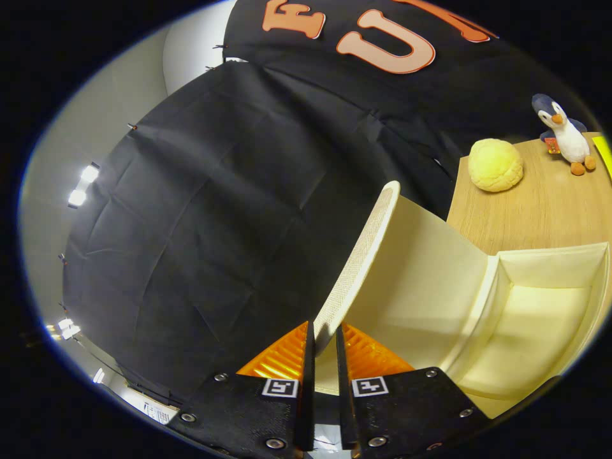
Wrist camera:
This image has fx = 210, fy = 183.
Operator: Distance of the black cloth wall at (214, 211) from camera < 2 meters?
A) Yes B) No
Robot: A) Yes
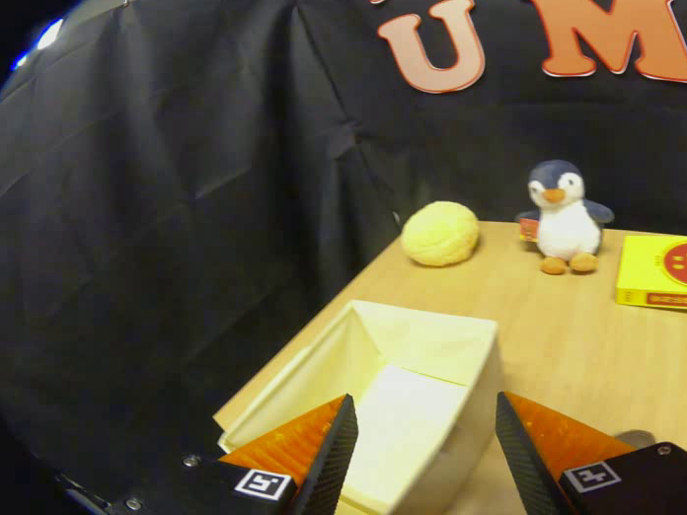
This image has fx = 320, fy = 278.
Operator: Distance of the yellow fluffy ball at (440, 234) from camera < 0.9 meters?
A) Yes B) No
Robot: A) Yes
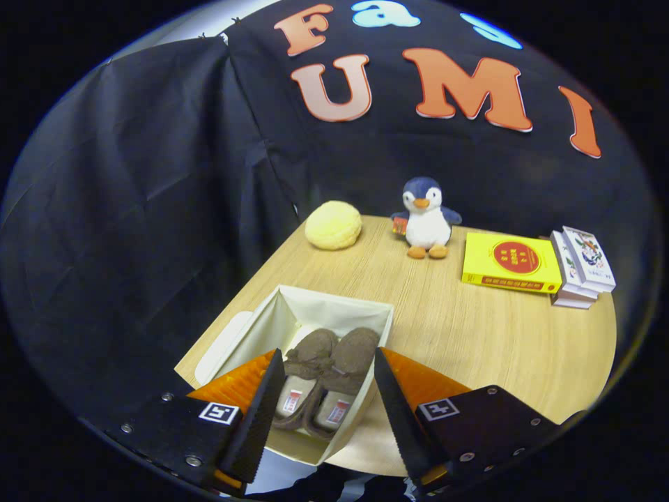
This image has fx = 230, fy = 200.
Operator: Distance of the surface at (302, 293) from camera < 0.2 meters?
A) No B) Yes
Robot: A) No
